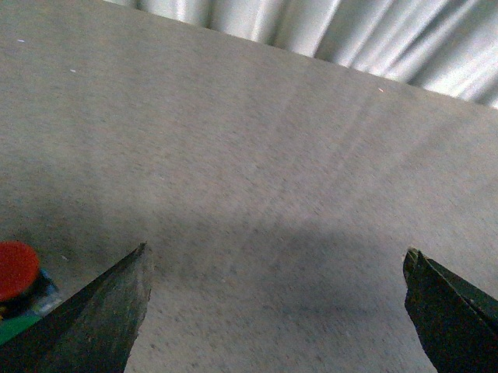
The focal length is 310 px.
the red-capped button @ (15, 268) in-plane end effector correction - left: 120 millimeters; down: 36 millimeters
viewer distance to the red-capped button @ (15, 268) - 147 millimeters
